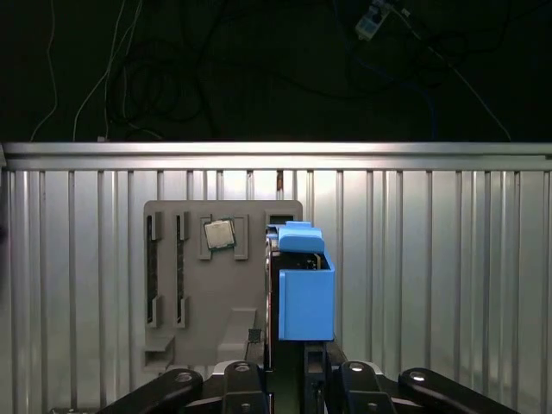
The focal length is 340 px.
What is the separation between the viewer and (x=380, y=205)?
17.80 inches

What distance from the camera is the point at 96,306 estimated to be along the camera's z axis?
453 millimetres

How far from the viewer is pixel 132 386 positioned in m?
0.455

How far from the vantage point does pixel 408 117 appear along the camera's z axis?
1.264 m

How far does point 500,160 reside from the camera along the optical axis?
44.7cm

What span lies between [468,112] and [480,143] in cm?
97.4

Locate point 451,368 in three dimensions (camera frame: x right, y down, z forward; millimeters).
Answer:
(237, 212, 455)

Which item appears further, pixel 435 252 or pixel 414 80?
pixel 414 80

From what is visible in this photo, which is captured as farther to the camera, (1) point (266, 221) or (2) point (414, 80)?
(2) point (414, 80)

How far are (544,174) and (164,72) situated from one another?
4.013ft

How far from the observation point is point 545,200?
0.452m

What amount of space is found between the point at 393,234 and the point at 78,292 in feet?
1.403

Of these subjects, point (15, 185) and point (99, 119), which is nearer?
point (15, 185)

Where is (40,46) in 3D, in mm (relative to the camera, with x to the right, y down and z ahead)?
(-894, -629, 1282)

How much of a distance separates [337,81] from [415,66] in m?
0.294

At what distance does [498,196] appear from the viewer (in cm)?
45.1

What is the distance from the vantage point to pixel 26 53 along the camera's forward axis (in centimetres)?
128.4
